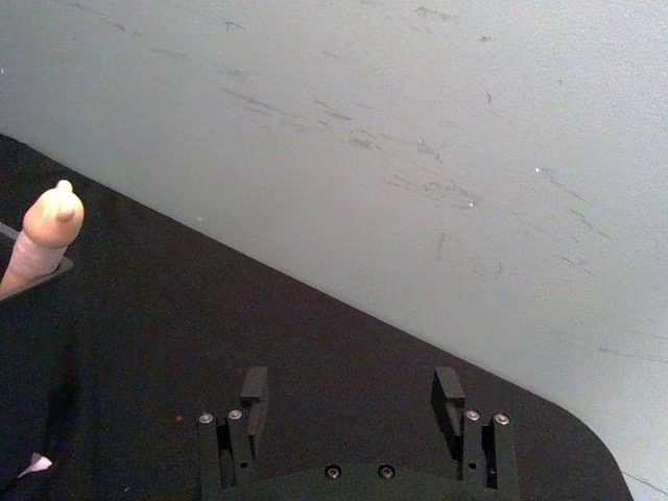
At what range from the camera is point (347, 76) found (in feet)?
1.22

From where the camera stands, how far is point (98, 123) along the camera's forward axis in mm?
467

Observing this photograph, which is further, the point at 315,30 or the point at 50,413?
the point at 315,30

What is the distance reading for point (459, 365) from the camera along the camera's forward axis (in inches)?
16.10

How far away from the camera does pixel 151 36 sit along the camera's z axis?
1.353ft

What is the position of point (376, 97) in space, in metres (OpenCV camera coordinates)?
(0.040, -0.139, 0.371)

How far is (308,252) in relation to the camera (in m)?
0.45

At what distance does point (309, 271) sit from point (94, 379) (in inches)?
9.28

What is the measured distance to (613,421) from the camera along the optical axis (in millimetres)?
413

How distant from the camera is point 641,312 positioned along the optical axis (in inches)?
14.48

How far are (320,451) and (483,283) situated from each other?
223 millimetres

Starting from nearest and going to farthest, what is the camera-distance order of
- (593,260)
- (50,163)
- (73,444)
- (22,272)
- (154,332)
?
(22,272)
(73,444)
(154,332)
(593,260)
(50,163)

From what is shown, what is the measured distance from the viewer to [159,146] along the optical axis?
455 millimetres

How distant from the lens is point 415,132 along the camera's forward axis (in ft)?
1.22

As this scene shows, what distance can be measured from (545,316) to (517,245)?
3.08 inches

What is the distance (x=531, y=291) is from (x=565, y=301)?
0.100 feet

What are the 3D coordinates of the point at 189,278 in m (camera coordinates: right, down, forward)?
(-0.134, 0.026, 0.386)

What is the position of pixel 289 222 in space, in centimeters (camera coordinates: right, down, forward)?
(-4.5, -3.0, 44.1)

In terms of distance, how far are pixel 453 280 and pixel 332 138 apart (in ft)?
0.60

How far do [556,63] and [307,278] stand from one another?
0.30 m

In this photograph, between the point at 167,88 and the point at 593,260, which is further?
the point at 167,88

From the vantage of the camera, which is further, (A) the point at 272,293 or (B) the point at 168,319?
(A) the point at 272,293

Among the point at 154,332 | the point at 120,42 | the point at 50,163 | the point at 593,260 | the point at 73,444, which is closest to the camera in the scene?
the point at 73,444
